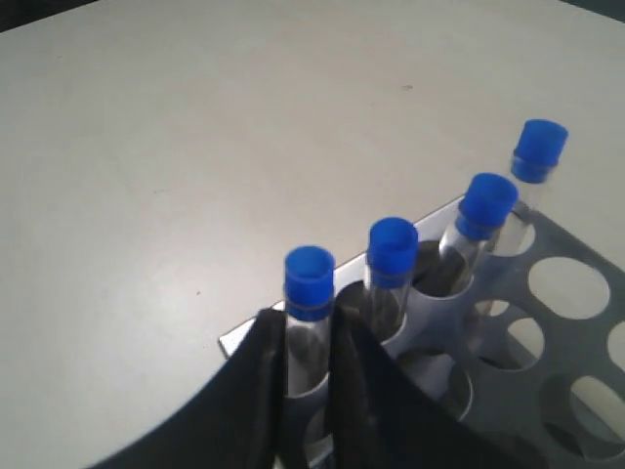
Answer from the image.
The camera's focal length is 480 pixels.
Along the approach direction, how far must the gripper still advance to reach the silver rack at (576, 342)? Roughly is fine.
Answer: 7 mm
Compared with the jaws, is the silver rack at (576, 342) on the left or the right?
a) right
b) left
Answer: a
